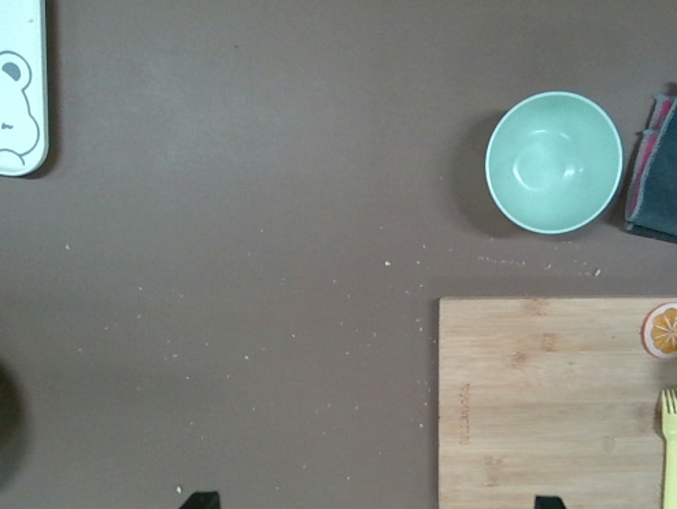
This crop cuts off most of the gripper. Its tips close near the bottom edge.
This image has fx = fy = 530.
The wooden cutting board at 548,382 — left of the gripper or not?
No.
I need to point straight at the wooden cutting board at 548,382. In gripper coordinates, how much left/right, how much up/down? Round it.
Move the gripper 6 in right and 2 in down.
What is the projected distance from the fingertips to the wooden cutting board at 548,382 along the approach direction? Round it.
Something like 15 in.
